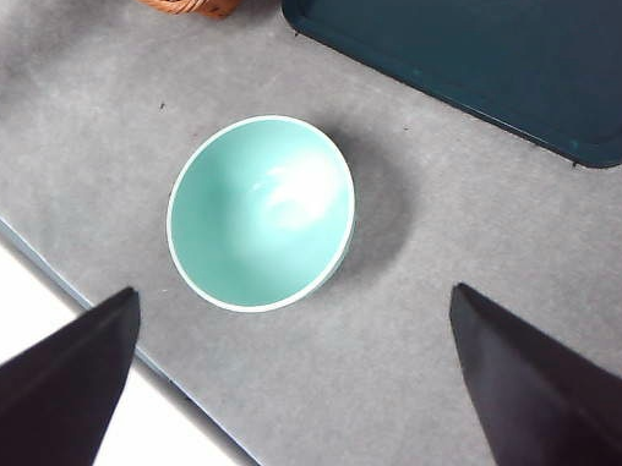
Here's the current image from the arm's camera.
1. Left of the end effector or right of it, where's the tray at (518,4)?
right
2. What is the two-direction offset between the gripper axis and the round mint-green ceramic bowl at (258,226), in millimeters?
25 millimeters to the left; 102 millimeters down
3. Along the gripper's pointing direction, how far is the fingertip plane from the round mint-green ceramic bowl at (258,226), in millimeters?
about 238 millimeters
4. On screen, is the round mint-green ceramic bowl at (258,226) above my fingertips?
yes
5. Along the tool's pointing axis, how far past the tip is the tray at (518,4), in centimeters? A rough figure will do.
about 28 centimeters
